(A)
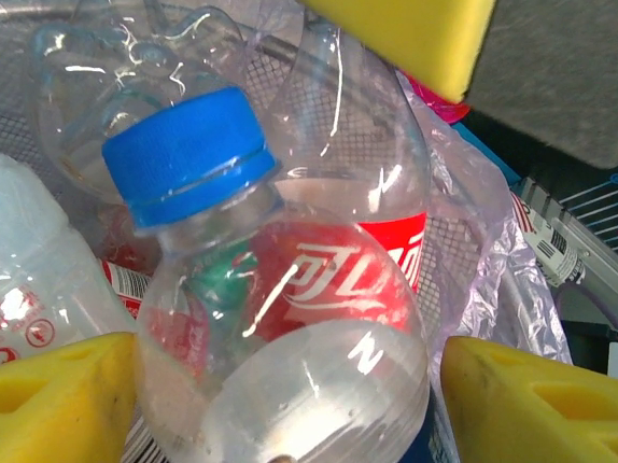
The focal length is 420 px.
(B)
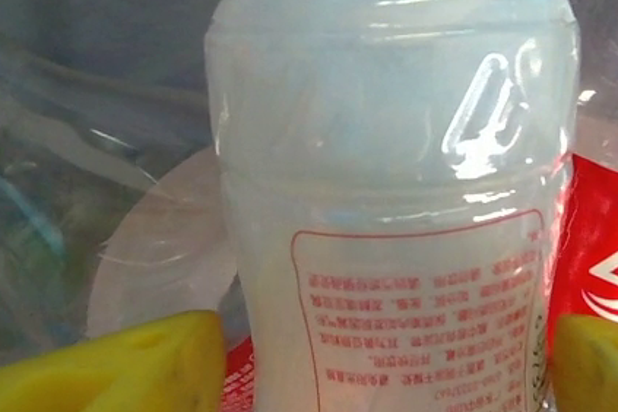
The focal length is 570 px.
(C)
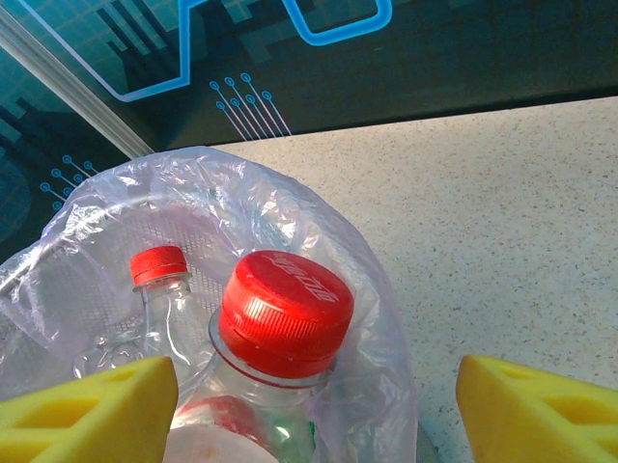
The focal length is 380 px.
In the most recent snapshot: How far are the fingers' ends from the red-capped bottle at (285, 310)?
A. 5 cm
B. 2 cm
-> B
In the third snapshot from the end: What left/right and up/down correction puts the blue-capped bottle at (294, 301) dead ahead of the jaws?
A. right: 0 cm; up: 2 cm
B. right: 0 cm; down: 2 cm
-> A
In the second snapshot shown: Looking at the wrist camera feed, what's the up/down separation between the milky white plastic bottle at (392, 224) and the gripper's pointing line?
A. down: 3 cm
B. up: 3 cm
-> B
